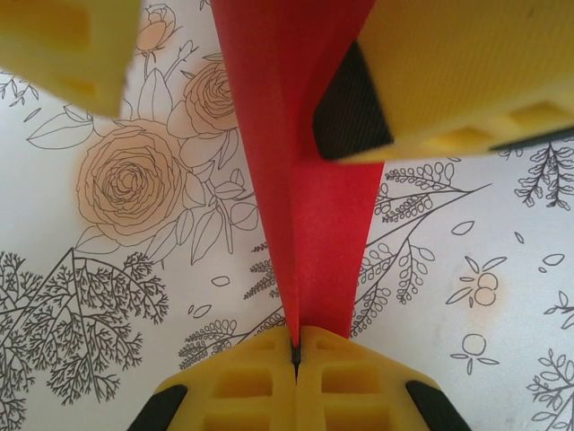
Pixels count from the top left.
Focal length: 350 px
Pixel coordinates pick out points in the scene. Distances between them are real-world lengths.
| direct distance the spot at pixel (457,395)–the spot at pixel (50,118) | 6.2 inches |
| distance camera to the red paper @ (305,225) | 3.7 inches |
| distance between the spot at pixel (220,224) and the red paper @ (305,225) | 1.1 inches |
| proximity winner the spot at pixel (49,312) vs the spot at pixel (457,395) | The spot at pixel (457,395) |
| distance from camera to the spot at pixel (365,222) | 3.9 inches |
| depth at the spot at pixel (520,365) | 3.5 inches |
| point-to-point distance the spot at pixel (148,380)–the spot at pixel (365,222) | 3.1 inches |
